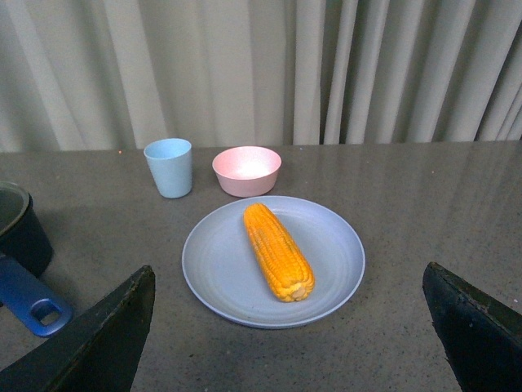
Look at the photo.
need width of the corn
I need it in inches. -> about 2.0 inches
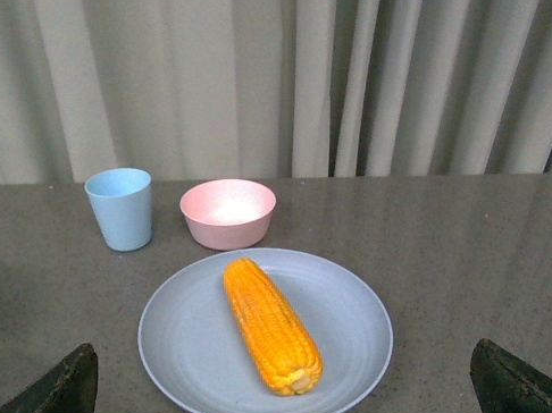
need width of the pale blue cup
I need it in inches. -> about 2.6 inches
